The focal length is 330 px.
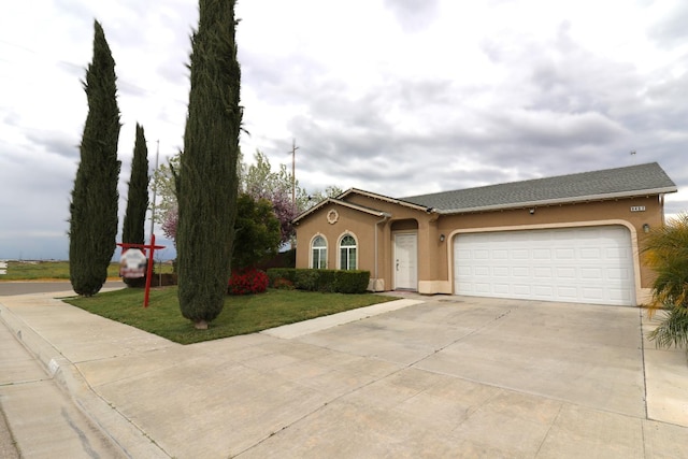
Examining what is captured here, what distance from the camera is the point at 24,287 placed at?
2022 centimetres

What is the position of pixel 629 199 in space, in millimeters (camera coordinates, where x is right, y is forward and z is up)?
(8610, 9961, 908)

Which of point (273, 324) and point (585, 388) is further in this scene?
point (273, 324)

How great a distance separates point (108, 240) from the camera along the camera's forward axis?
1470 centimetres

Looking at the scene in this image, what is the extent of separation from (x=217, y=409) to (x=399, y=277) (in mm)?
11670

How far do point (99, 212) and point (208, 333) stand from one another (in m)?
11.0

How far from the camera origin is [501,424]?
323 centimetres

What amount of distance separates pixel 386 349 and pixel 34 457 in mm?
4565

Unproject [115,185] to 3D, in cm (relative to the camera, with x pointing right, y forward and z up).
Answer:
(-1043, 1507, 201)

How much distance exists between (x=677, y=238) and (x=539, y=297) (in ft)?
21.7

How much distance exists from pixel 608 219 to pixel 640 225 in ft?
2.44

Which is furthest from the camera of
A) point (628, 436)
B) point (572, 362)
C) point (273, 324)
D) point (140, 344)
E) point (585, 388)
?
point (273, 324)

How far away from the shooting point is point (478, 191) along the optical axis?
50.8 ft

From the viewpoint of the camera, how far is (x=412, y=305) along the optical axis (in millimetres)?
10500

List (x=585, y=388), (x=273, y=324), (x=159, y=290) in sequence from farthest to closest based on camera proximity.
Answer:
(x=159, y=290) > (x=273, y=324) > (x=585, y=388)

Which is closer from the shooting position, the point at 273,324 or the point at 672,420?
the point at 672,420

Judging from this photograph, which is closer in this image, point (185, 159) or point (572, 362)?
point (572, 362)

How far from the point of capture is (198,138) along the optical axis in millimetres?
7316

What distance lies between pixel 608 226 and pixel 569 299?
8.51 ft

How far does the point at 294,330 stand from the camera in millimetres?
7492

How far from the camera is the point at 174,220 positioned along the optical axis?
22906 millimetres

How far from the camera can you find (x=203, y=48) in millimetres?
7598

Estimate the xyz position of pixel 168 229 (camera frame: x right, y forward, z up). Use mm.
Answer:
(-12384, 23266, 0)
